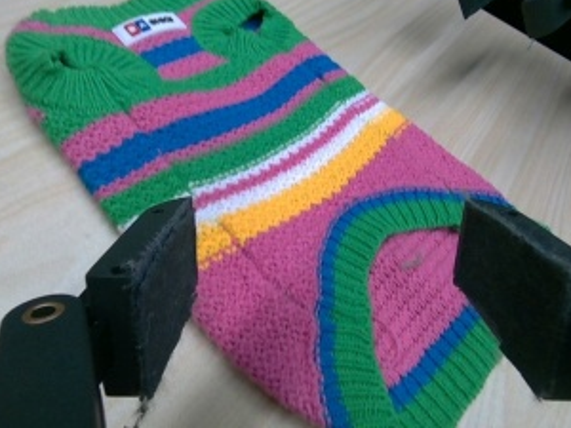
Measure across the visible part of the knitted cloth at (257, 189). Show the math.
Physical size: about 26.6 cm
Endpoints: (41, 11), (485, 376)
Size in pixels = sqrt((485 - 41)^2 + (376 - 11)^2) = 575 px
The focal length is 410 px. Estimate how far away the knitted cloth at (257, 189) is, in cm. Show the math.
Distance = focal length * physical size / size in pixels = 410 * 26.6 / 575 = 19.0 cm
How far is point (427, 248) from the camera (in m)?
0.19
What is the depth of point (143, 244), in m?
0.08
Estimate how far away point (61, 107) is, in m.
0.17
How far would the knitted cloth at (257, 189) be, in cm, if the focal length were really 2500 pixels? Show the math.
Distance = focal length * physical size / size in pixels = 2500 * 26.6 / 575 = 115.7 cm
